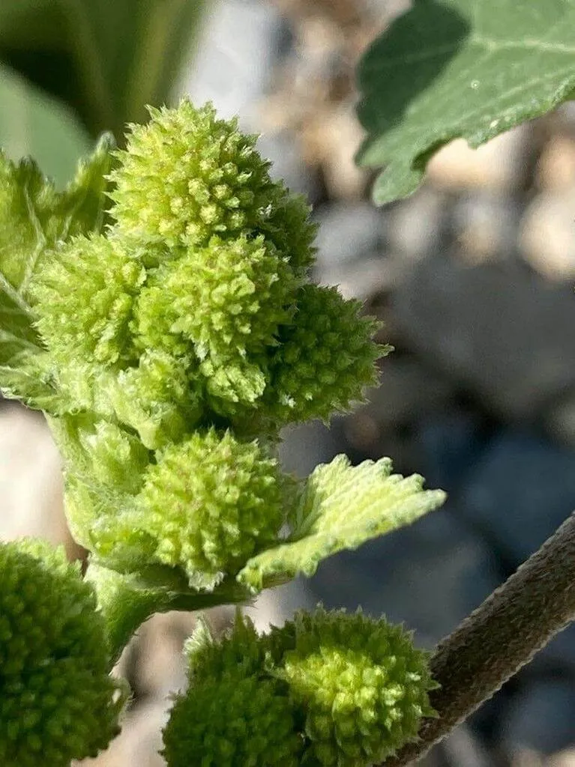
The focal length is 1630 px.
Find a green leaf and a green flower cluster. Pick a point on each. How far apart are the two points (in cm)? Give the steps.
Green leaf: pixel (341, 516), depth: about 11.6 cm
Green flower cluster: pixel (191, 350), depth: about 12.2 cm
Offset across the image: about 1.6 cm
Depth offset = 12.2 - 11.6 = 0.6 cm
Distance = sqrt(offset across the image^2 + depth offset^2) = sqrt(1.6^2 + 0.6^2) = 1.7 cm
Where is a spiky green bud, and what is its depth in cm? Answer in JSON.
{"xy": [202, 186], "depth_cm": 11.9}
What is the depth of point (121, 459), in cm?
12.4
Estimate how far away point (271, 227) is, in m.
0.122
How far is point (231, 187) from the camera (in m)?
0.120
